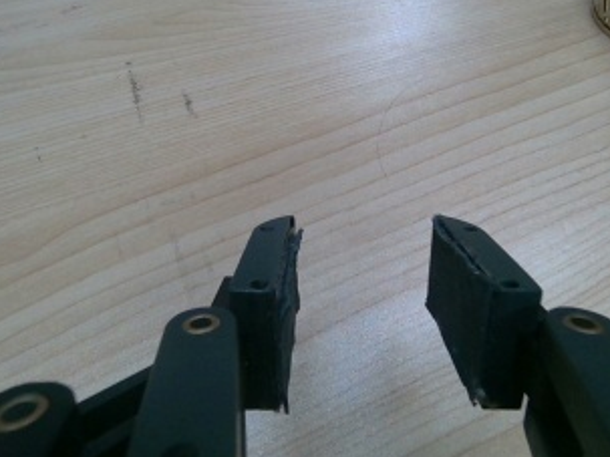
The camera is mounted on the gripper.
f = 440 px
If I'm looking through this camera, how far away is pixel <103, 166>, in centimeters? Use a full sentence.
Pixel <103, 166> appears at a camera distance of 17.7cm.
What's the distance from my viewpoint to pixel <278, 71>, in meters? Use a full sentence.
The camera is separated from pixel <278, 71> by 0.201m.
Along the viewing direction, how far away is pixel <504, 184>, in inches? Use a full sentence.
The range from the camera to pixel <504, 184> is 6.5in.
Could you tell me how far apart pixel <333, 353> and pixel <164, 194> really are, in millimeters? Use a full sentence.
As the crow flies, pixel <333, 353> to pixel <164, 194> is 88mm.
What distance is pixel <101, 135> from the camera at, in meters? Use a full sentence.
Pixel <101, 135> has a depth from the camera of 0.185m.
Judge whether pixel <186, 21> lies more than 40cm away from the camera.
No.
